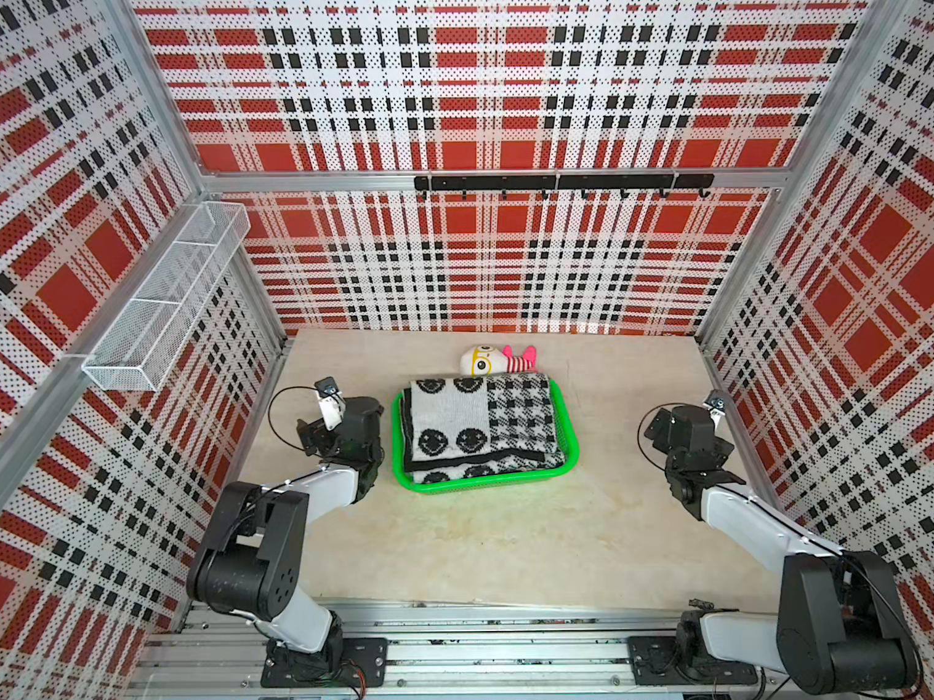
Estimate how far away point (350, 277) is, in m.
1.139
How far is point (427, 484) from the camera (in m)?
0.859
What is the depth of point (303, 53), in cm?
76.1
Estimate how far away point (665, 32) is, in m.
0.743
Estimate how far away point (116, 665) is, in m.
0.710
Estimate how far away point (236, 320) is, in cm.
108.6
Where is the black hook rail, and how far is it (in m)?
(664, 184), 0.902 m
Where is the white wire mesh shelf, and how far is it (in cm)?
(138, 353), 69.6 cm
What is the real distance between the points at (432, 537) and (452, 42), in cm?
88.5
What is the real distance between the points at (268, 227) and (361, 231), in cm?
20.5
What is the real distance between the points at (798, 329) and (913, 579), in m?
0.476
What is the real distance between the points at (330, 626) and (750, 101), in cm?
113.5
